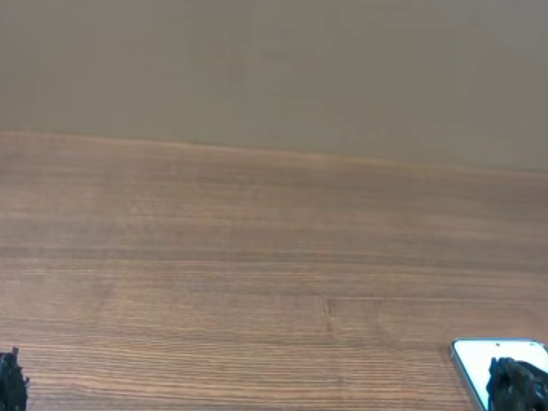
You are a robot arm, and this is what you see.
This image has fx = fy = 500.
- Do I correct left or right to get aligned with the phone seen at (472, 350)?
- Hmm, right.
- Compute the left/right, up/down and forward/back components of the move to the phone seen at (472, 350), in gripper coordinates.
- Move the gripper 144 mm right, 170 mm down and 196 mm forward.
